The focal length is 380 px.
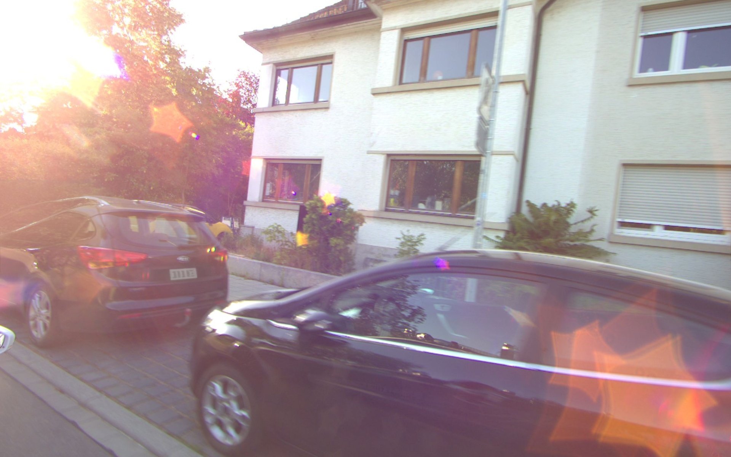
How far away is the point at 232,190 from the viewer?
1833 centimetres

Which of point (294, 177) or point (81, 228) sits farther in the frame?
point (294, 177)

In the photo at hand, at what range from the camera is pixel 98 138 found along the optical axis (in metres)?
13.5

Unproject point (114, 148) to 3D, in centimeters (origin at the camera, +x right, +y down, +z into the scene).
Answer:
(-929, -321, 1384)

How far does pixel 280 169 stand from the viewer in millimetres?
12122

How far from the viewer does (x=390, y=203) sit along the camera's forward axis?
9538 mm

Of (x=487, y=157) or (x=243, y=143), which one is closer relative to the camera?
(x=487, y=157)

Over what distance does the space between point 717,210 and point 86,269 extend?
963 cm

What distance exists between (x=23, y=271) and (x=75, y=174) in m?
11.7

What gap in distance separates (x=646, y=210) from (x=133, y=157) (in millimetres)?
15826

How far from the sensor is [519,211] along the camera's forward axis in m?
8.27

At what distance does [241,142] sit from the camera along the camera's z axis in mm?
16765

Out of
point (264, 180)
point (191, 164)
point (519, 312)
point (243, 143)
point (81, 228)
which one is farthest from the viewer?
point (243, 143)

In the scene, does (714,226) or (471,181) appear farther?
(471,181)

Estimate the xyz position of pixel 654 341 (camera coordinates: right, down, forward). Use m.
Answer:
(1.88, 0.65, 2.46)

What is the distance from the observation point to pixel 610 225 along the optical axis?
7595 millimetres

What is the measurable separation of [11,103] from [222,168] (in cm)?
2013

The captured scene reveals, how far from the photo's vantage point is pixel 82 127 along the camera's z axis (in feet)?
53.6

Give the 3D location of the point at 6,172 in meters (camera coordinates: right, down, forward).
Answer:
(-13.55, -2.39, 14.10)

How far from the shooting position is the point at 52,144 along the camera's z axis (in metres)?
14.5

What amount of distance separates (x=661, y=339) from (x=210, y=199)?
63.5 feet

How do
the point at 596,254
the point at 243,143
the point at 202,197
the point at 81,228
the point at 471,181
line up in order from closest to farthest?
the point at 81,228 → the point at 596,254 → the point at 471,181 → the point at 243,143 → the point at 202,197

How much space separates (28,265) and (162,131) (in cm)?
1242
